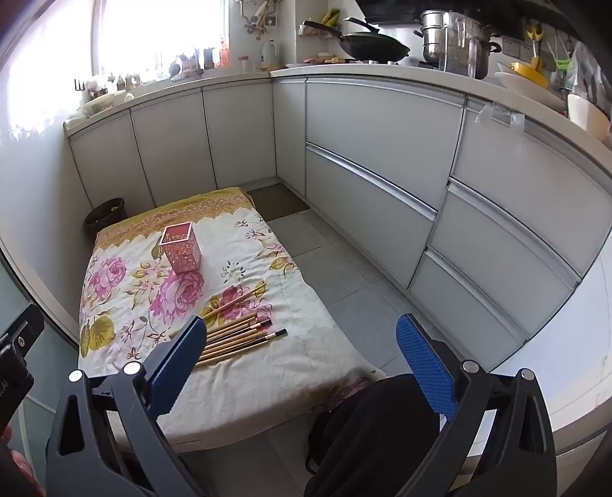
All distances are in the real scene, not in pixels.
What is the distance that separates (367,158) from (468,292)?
53.9cm

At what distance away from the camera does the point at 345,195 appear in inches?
36.96

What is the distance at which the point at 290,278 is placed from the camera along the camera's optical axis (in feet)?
1.73

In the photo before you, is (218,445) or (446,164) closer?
(218,445)

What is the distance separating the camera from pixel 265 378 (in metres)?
0.35

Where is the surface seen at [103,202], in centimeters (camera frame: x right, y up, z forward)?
(-115.3, 29.5, 98.1)

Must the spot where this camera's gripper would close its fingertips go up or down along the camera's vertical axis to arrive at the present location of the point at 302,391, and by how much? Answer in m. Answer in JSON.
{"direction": "down", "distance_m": 0.190}

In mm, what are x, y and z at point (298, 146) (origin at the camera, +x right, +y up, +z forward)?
(-15, 547, 1125)

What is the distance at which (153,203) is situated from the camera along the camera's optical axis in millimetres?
1186

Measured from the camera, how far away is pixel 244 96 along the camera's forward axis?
1082mm

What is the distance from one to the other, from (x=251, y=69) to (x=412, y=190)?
1553 millimetres

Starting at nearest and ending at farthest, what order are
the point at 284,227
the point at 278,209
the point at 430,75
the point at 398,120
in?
the point at 430,75 → the point at 398,120 → the point at 284,227 → the point at 278,209

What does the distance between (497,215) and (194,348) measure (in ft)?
1.96

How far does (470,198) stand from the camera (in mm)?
455

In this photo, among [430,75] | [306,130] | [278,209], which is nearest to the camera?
[430,75]

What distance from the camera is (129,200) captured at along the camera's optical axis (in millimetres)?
1084

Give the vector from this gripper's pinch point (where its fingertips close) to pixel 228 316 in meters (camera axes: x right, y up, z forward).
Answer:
(-0.151, -0.094, 0.324)

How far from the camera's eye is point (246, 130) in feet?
4.01

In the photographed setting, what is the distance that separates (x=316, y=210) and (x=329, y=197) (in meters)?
0.22

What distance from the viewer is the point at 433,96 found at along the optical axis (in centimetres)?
42.0

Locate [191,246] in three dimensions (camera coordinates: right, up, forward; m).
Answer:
(-0.262, 0.016, 0.519)

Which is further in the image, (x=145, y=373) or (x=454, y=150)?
(x=454, y=150)

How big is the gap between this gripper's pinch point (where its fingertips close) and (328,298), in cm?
76.7

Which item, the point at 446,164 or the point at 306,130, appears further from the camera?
the point at 306,130

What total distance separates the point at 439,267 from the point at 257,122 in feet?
3.99

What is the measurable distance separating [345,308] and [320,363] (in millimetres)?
485

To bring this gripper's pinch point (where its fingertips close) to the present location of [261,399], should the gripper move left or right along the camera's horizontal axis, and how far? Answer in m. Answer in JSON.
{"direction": "left", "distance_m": 0.067}
